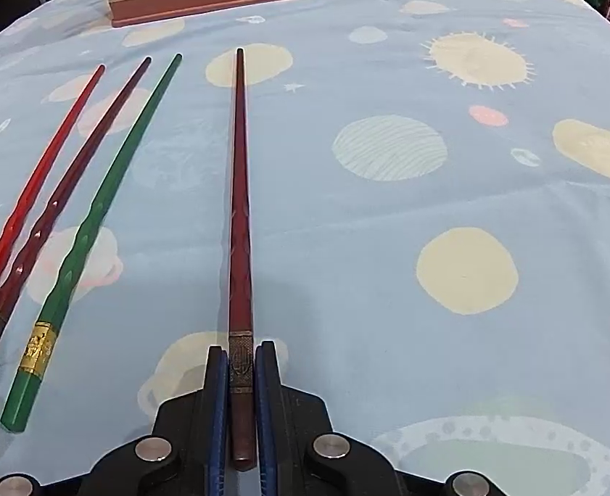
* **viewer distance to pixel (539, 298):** 5.3 in.
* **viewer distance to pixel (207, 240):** 6.4 in.
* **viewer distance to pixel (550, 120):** 7.7 in.
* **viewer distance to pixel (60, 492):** 2.4 in.
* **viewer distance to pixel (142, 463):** 2.6 in.
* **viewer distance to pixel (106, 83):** 10.2 in.
